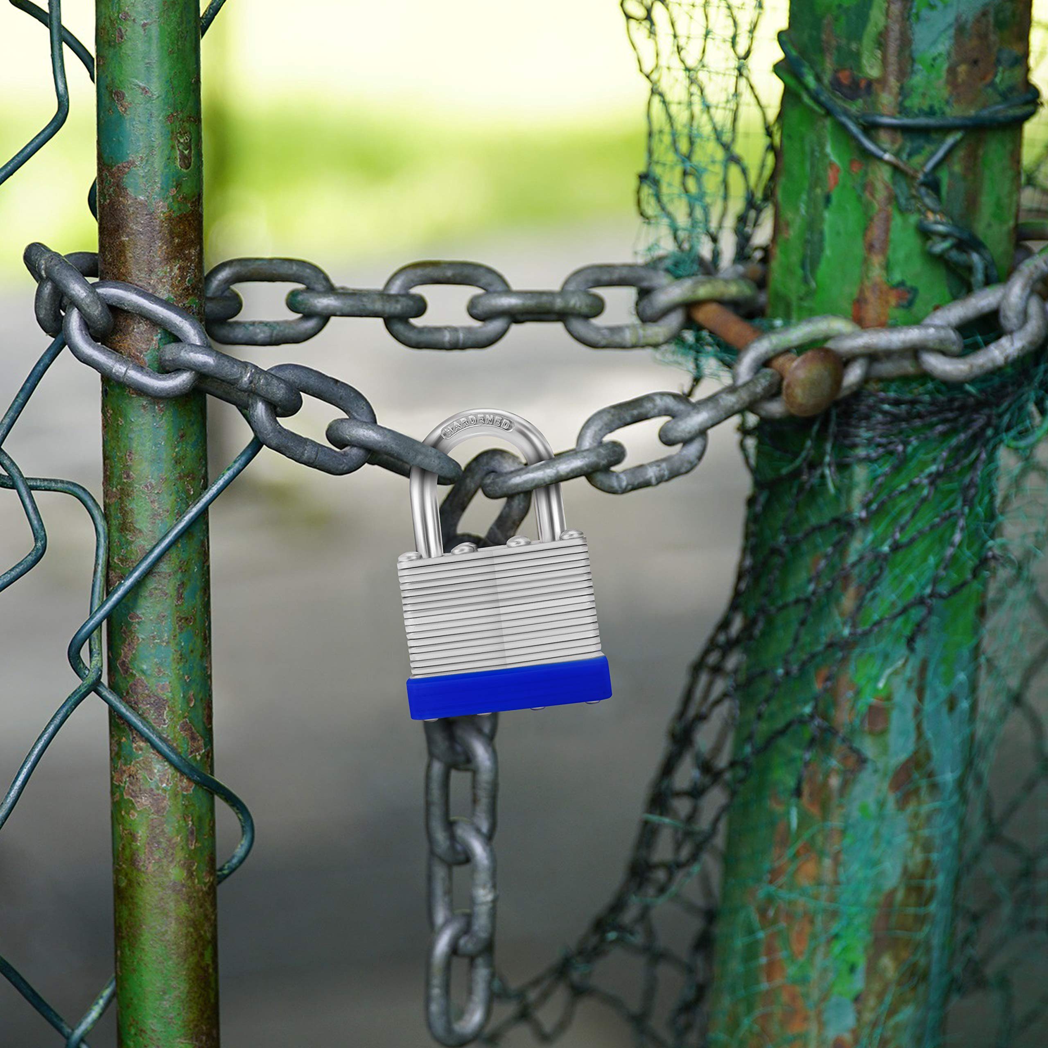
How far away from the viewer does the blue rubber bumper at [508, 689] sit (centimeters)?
Roughly 41.4 centimeters.
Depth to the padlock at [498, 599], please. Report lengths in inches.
Roughly 16.3 inches.
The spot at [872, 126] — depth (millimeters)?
Roughly 443 millimeters.
